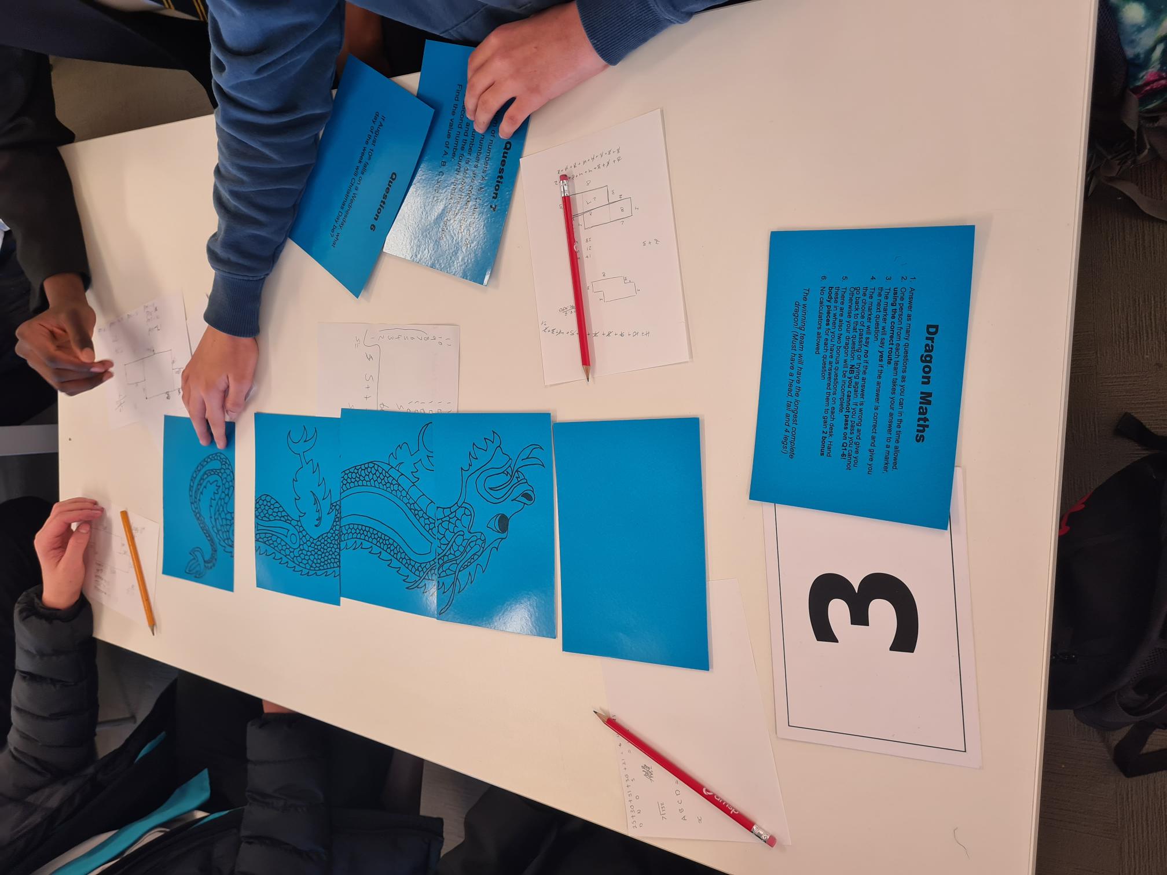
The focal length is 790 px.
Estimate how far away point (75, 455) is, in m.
0.996
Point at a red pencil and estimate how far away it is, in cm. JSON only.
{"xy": [575, 275], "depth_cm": 67.2}
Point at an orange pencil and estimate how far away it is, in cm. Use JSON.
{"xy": [138, 570], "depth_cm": 93.6}
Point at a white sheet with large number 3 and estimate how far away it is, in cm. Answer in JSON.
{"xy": [873, 633], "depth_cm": 60.0}
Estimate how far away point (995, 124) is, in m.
0.550
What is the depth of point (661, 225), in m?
0.645
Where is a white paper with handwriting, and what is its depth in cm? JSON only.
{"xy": [607, 252], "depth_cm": 66.7}
